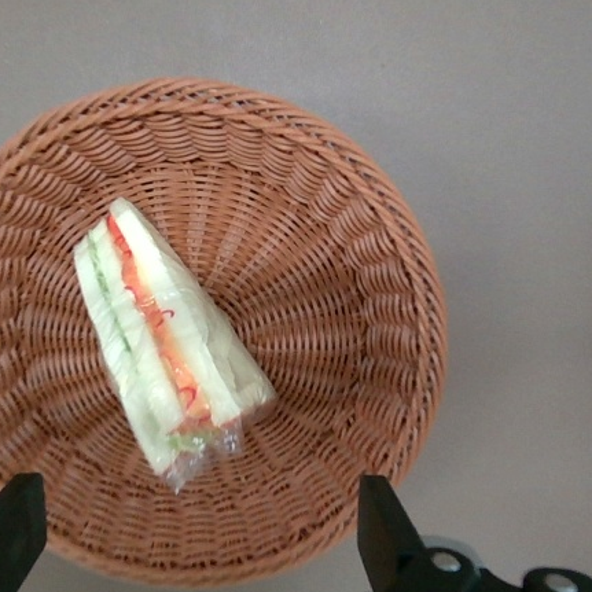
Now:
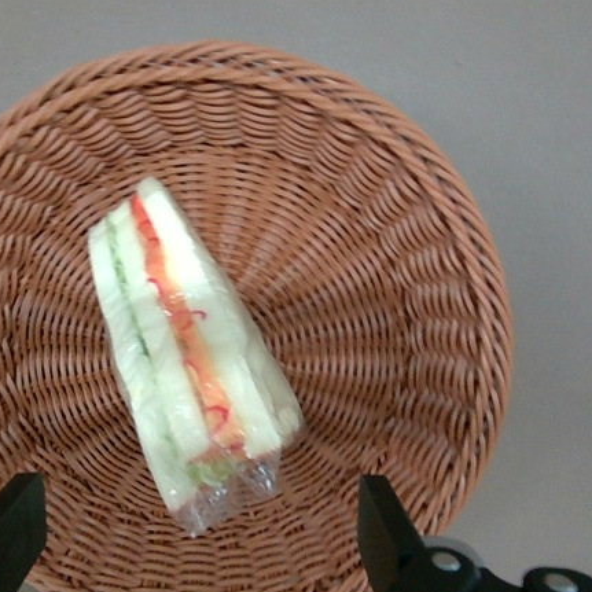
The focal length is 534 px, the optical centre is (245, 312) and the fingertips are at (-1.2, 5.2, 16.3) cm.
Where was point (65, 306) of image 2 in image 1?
[61, 315]
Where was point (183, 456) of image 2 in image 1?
[162, 429]
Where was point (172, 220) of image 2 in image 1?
[141, 234]
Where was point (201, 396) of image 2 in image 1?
[174, 380]
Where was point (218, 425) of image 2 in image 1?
[189, 402]
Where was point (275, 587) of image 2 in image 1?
[266, 537]
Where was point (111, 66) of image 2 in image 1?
[76, 108]
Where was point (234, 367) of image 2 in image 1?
[198, 354]
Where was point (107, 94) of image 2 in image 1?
[75, 132]
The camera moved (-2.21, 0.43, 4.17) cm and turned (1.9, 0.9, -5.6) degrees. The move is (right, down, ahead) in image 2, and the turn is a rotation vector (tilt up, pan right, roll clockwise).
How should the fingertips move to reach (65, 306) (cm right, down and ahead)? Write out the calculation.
In image 1: (61, 315)
Lens distortion: small, but the shift is too small to rely on once the turn is undone
Depth by eye ~ 28.9 cm
Right of the camera = (x - centre x) * depth / focal length = (65 - 245) * 28.9 / 534 = -9.7 cm
Down from the camera = (y - centre y) * depth / focal length = (306 - 312) * 28.9 / 534 = -0.3 cm
From the fingertips = (right, down, depth) - fingertips = (-9.7, -0.3, 28.9) - (-1.2, 5.2, 16.3) = (-8.5, -5.5, 12.6) cm
If I closed now, would that point be between the fingertips? no
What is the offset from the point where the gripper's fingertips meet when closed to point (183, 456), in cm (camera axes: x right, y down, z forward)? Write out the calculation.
In image 1: (162, 429)
Lens distortion: small
Without the rotation = (162, 429) rotated by (-1.9, -0.9, 5.6) degrees = (141, 439)
Disparity in x = 141 - 183 = -42 px
Pixels from centre = 141 - 245 = -104 px
Depth = (focal length * move right - pixels from centre * move ahead) / disparity = (534 * (-2.21) - (-104) * 4.17) / (-42) = (-1180.14 - (-433.68)) / (-42) = -746.46 / (-42) = 17.8 cm
Right of the camera = (x - centre x) * depth / focal length = (183 - 245) * 17.8 / 534 = -2.1 cm
Down from the camera = (y - centre y) * depth / focal length = (456 - 312) * 17.8 / 534 = 4.8 cm
From the fingertips = (right, down, depth) - fingertips = (-2.1, 4.8, 17.8) - (-1.2, 5.2, 16.3) = (-0.9, -0.4, 1.5) cm
If I closed now, would that point be between the fingertips? no
